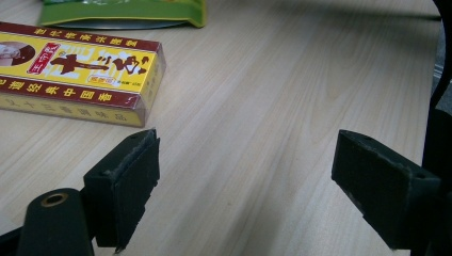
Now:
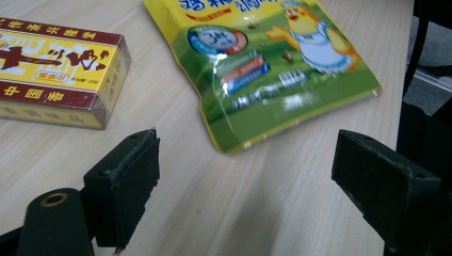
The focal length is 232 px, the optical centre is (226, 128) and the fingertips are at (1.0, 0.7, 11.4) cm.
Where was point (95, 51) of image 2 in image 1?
[137, 57]
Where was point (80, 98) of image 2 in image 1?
[125, 99]
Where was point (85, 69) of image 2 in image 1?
[129, 73]
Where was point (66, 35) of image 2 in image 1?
[112, 44]
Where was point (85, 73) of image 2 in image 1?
[129, 76]
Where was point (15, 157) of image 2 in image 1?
[69, 150]
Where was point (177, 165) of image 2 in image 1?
[209, 161]
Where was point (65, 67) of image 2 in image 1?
[112, 72]
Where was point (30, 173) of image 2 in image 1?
[81, 164]
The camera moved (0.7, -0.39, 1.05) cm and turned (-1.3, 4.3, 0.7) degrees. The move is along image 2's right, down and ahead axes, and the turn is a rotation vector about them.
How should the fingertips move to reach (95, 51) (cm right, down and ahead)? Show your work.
Same point in image 1: (137, 57)
Lens distortion: small
Corrected for the turn = (137, 57) rotated by (1.3, -4.3, -0.7) degrees = (115, 50)
Disparity in x = 115 - 95 = 20 px
Pixels from centre = 115 - 226 = -111 px
Depth = (focal length * move right - pixels from centre * move ahead) / disparity = (232 * 0.7 - (-111) * 1.05) / 20 = (162.4 - (-116.55)) / 20 = 278.95 / 20 = 13.9 cm
Right of the camera = (x - centre x) * depth / focal length = (95 - 226) * 13.9 / 232 = -7.8 cm
Down from the camera = (y - centre y) * depth / focal length = (51 - 128) * 13.9 / 232 = -4.6 cm
Offset = (right, down, depth) - fingertips = (-7.8, -4.6, 13.9) - (1.0, 0.7, 11.4) = (-8.8, -5.3, 2.5) cm
Between the fingers? no
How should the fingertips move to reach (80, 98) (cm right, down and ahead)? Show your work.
Same point in image 1: (125, 99)
Lens distortion: small
Corrected for the turn = (125, 99) rotated by (1.3, -4.3, -0.7) degrees = (103, 94)
Disparity in x = 103 - 80 = 23 px
Pixels from centre = 103 - 226 = -123 px
Depth = (focal length * move right - pixels from centre * move ahead) / disparity = (232 * 0.7 - (-123) * 1.05) / 23 = (162.4 - (-129.15)) / 23 = 291.55 / 23 = 12.7 cm
Right of the camera = (x - centre x) * depth / focal length = (80 - 226) * 12.7 / 232 = -8.0 cm
Down from the camera = (y - centre y) * depth / focal length = (98 - 128) * 12.7 / 232 = -1.6 cm
Offset = (right, down, depth) - fingertips = (-8.0, -1.6, 12.7) - (1.0, 0.7, 11.4) = (-9.0, -2.3, 1.3) cm
Between the fingers? no
